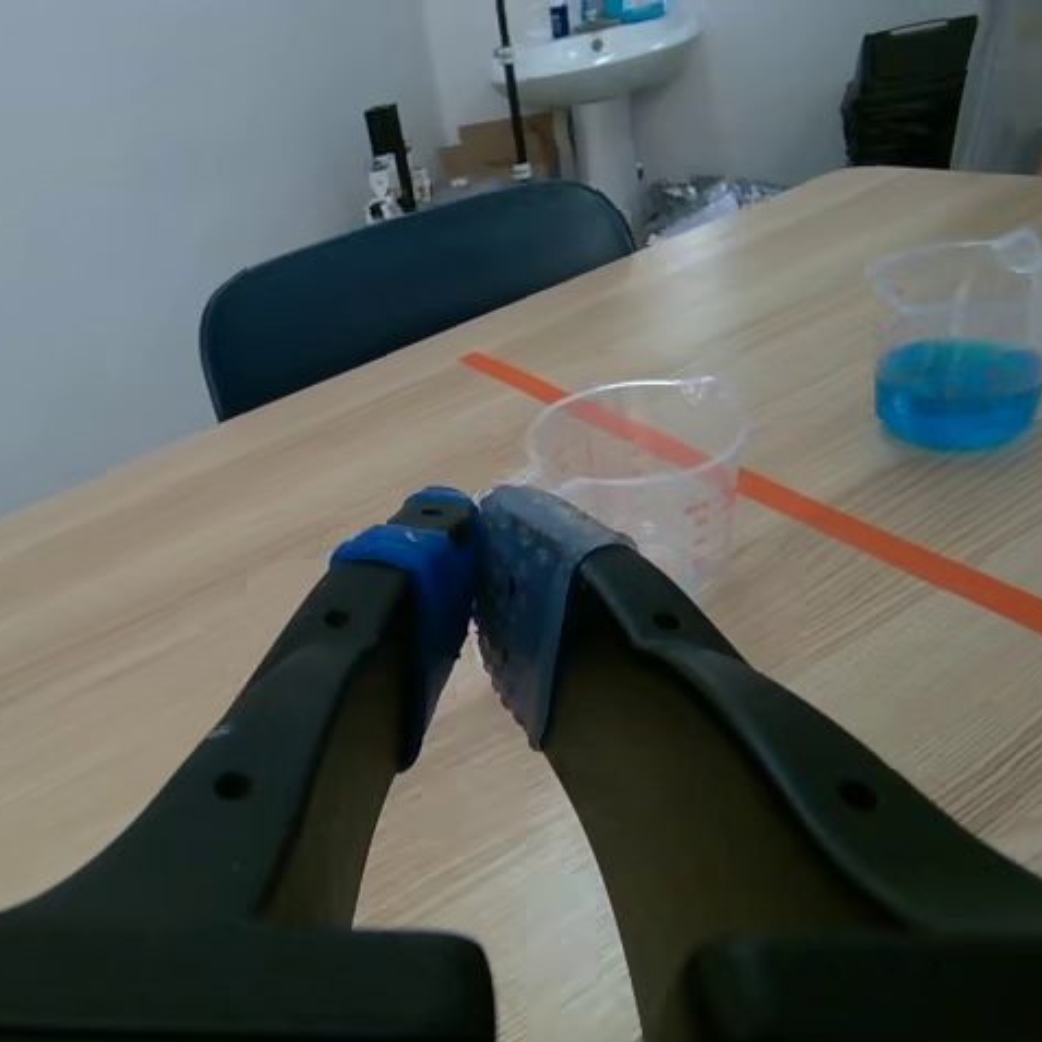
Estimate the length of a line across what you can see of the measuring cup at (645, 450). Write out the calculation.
True span ≈ 9.4 cm
Opposite edges: (565, 400), (733, 505)
Span in pixels = √((733 - 565)² + (505 - 400)²) = 198 px
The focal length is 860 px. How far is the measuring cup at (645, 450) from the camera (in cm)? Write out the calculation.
Depth = focal length × true span / span in pixels = 860 × 9.4 / 198 = 40.8 cm
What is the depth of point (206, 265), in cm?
200.1
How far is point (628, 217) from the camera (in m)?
2.49
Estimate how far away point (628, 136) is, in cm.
240.9
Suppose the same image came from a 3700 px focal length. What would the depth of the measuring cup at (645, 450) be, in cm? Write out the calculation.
Depth = focal length × true span / span in pixels = 3700 × 9.4 / 198 = 175.7 cm
